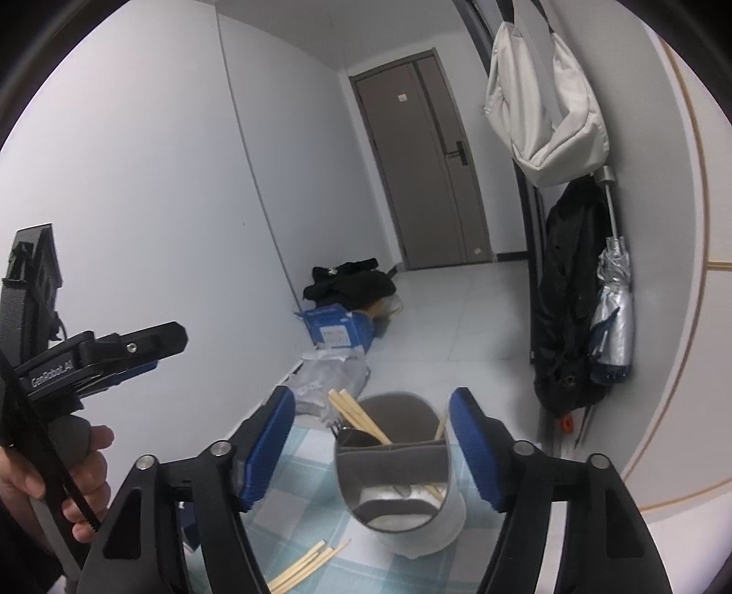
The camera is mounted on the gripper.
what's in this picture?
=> a two-jawed gripper reaches toward a round holder with wooden chopsticks in it, on a checked cloth in a room with a dark door at the back.
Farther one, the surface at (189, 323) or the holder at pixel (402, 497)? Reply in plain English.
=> My answer is the surface at (189, 323).
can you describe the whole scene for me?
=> a gripper with blue pads is in front of a holder containing wooden sticks, with more sticks lying on a checked cloth, and a hand on the left holds another black device. behind that there's a pale floor with a blue box, a grey plastic bag and some dark fabric along the white wall. a closed brown-grey door is at the back, and a whitish bag, a black item and a folded silver umbrella hang on the right.
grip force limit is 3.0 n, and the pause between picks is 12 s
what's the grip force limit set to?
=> the grip force limit is 3.0 n.
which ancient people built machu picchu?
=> machu picchu was built by the inca.
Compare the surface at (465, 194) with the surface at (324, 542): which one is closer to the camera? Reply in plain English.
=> Closer: the surface at (324, 542)
